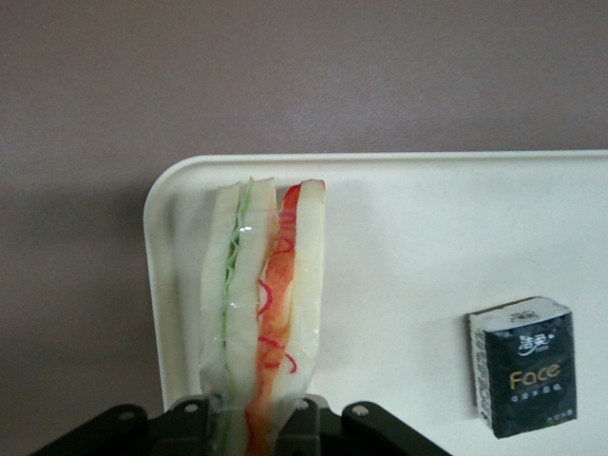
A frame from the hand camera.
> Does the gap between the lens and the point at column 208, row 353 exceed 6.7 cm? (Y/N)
Y
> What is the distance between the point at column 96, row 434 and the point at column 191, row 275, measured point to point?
approximately 11.0 cm
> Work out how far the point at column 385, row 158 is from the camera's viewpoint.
approximately 20.6 cm
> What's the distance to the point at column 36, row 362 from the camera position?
approximately 20.5 cm
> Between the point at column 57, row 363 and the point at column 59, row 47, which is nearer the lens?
the point at column 59, row 47
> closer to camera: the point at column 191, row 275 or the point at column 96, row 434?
the point at column 96, row 434
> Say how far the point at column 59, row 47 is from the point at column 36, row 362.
approximately 16.8 cm
